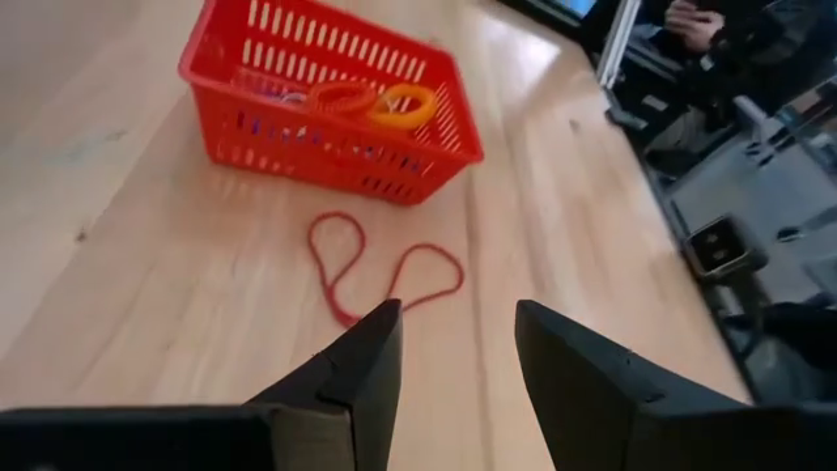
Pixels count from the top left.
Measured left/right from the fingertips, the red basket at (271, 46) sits 10.7 centimeters to the left.
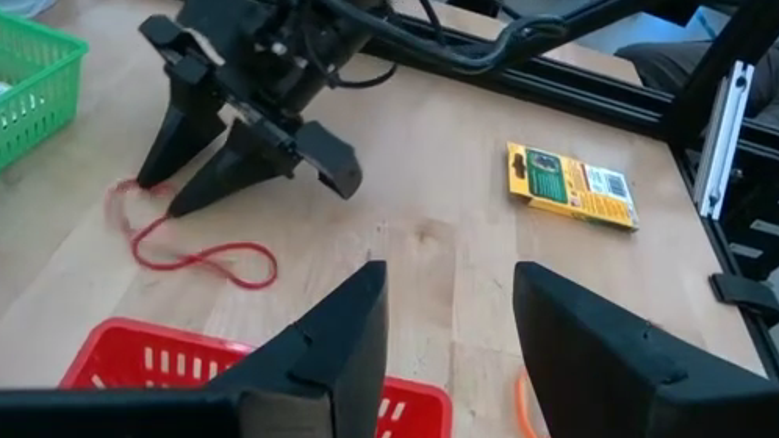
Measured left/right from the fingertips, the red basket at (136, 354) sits 12.4 centimeters to the left.
